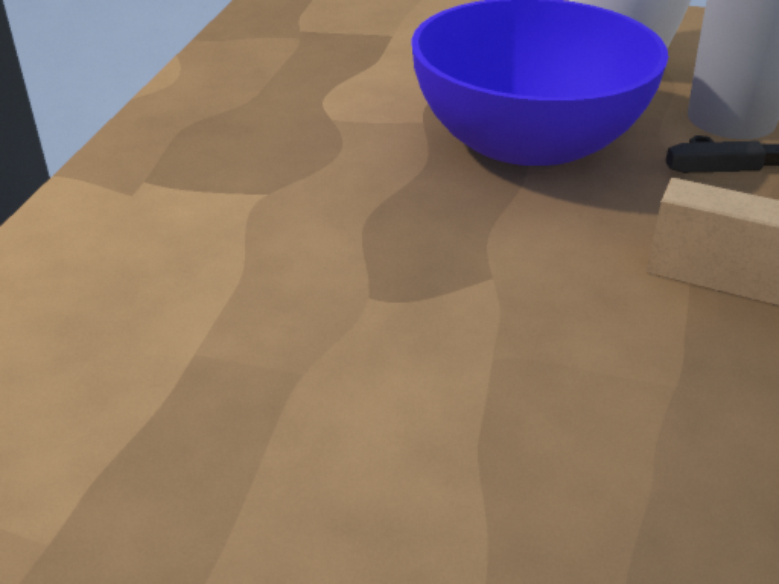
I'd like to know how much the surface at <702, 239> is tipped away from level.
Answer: 90°.
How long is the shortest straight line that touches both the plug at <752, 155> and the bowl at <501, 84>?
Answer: 0.020 m.
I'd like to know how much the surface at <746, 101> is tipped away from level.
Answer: 87°.
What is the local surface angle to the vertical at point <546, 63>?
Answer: 33°.
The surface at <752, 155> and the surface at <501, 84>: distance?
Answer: 0.122 m.
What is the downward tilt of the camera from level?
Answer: 38°.
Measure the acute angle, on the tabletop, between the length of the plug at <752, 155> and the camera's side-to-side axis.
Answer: 3°.
